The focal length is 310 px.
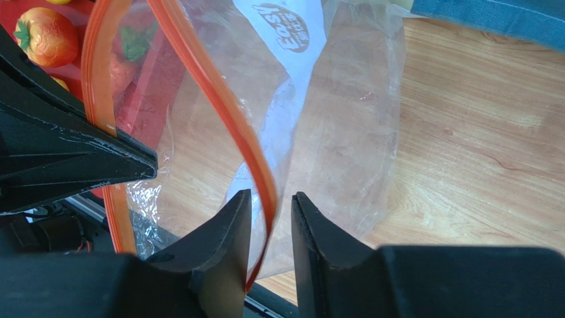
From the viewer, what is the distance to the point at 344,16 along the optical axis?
336 mm

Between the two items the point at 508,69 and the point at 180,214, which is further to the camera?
the point at 180,214

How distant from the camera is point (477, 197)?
0.315 meters

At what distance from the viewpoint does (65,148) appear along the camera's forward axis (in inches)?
5.85

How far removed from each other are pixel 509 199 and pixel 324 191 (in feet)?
0.589

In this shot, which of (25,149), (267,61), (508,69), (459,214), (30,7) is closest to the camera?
(25,149)

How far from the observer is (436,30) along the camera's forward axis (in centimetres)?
31.0

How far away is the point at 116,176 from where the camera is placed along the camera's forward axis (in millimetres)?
172

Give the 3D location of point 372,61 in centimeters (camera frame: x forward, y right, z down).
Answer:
(33.3, 9.5, -10.2)

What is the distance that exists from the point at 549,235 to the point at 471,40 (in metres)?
0.197

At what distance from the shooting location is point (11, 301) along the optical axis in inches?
1.20

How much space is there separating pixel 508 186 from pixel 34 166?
373mm

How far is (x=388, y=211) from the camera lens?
1.128 feet

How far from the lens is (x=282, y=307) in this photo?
0.402 metres

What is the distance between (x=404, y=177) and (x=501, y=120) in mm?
102

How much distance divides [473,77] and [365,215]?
17.5cm

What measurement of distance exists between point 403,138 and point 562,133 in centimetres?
13.3

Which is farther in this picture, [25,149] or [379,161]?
[379,161]

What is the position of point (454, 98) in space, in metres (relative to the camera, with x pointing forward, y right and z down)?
(0.312, 0.169, -0.060)

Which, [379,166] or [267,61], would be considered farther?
[267,61]

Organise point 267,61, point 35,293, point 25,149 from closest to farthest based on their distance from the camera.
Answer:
point 35,293 → point 25,149 → point 267,61

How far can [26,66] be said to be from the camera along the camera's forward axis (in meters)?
0.133

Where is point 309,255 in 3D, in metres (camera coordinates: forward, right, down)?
(0.085, 0.007, 0.026)
